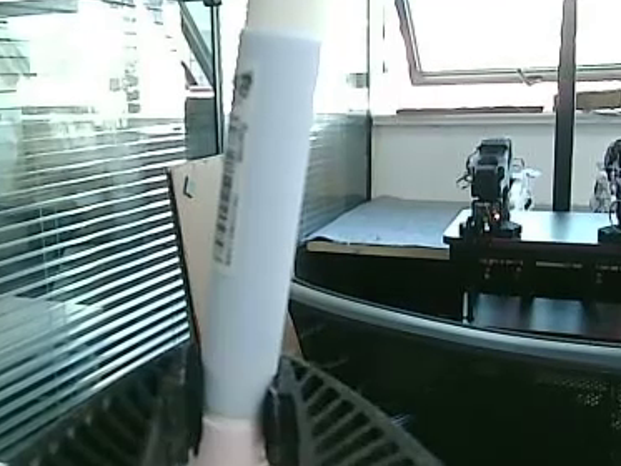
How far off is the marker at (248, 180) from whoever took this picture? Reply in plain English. From the lens, the marker at (248, 180) is about 0.118m away.
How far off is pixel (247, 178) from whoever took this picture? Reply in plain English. From the lens, pixel (247, 178) is about 0.118m away.
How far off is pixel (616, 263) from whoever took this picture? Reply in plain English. From the lens, pixel (616, 263) is about 1.154m away.
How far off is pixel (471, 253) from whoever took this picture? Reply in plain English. From the lens, pixel (471, 253) is about 1.220m away.
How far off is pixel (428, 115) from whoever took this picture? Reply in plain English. From the lens, pixel (428, 115) is about 1.898m away.
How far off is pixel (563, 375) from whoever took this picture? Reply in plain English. From the lens, pixel (563, 375) is about 0.559m away.
